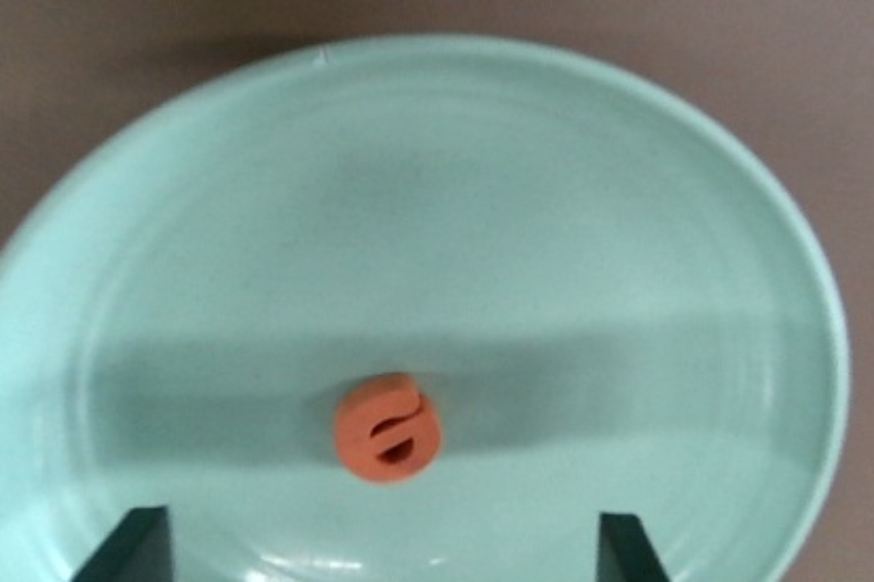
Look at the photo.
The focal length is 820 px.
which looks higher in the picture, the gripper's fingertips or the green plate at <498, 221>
the green plate at <498, 221>

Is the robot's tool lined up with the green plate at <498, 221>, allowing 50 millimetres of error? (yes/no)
no

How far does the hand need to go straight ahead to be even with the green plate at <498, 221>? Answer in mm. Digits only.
26

